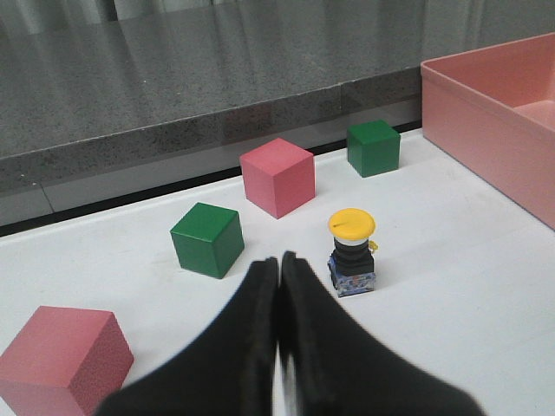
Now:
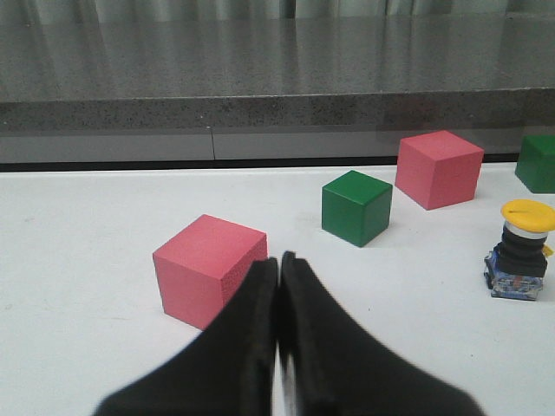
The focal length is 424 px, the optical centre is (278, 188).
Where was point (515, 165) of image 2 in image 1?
[346, 151]
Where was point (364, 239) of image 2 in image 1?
[222, 270]
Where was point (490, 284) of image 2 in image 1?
[335, 286]
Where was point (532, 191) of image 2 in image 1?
[362, 176]
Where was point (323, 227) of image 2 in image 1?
[181, 266]
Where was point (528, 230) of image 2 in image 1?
[352, 240]
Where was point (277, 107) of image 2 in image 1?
[108, 148]
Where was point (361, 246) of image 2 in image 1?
[221, 277]
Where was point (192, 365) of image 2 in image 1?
on the gripper
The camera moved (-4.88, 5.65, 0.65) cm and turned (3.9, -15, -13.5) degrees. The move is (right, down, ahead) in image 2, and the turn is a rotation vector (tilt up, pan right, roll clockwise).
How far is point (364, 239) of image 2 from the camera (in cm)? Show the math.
In image 1: (222, 270)
Lens distortion: small
Without the rotation = (222, 270) rotated by (-3.9, 15, 13.5) degrees = (311, 297)
Parallax in y = 297 - 239 = 58 px
Pixels from centre = 297 - 188 = 109 px
Depth = (focal length * move down - pixels from centre * move ahead) / parallax = (424 * 5.65 - 109 * 0.65) / 58 = (2395.6 - 70.85) / 58 = 2324.75 / 58 = 40.1 cm
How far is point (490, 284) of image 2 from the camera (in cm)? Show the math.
In image 1: (335, 286)
Lens distortion: small
Without the rotation = (335, 286) rotated by (-3.9, 15, 13.5) degrees = (425, 350)
Parallax in y = 350 - 284 = 66 px
Pixels from centre = 350 - 188 = 162 px
Depth = (focal length * move down - pixels from centre * move ahead) / parallax = (424 * 5.65 - 162 * 0.65) / 66 = (2395.6 - 105.3) / 66 = 2290.3 / 66 = 34.7 cm
